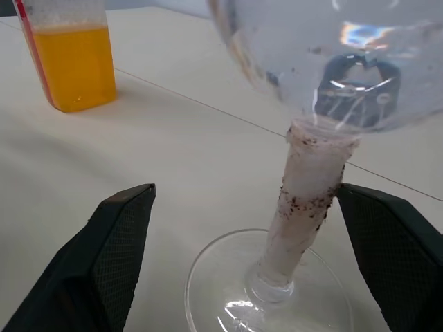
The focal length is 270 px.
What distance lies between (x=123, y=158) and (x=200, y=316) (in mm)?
110

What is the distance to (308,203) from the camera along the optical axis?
0.076 meters

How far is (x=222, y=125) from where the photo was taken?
0.724 ft

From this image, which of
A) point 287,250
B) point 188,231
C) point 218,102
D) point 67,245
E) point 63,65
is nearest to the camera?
point 67,245

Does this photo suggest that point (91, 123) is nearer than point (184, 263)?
No

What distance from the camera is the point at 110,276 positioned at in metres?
0.062

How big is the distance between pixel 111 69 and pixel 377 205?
23.1 cm

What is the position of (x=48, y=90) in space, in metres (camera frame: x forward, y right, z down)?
(0.217, -0.138, -0.061)

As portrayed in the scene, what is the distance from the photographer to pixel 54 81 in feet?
0.679

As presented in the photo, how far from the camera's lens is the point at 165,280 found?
105 millimetres

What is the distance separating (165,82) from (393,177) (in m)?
0.224

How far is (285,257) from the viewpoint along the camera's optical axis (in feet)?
0.313

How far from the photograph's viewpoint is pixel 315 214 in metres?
0.079

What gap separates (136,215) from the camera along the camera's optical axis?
80 millimetres

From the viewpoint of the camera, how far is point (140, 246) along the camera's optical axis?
0.270 ft

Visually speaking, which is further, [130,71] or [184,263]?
[130,71]

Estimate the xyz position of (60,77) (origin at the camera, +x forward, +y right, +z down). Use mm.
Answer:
(206, -122, -68)

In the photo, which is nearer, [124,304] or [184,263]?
[124,304]

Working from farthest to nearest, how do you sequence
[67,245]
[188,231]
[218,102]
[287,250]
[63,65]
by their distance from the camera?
[218,102] → [63,65] → [188,231] → [287,250] → [67,245]

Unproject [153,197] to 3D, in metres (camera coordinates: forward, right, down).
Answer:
(0.094, -0.023, 0.011)

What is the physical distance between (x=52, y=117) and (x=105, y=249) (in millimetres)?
194

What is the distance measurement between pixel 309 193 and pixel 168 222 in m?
0.076

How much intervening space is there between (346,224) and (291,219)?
23 millimetres
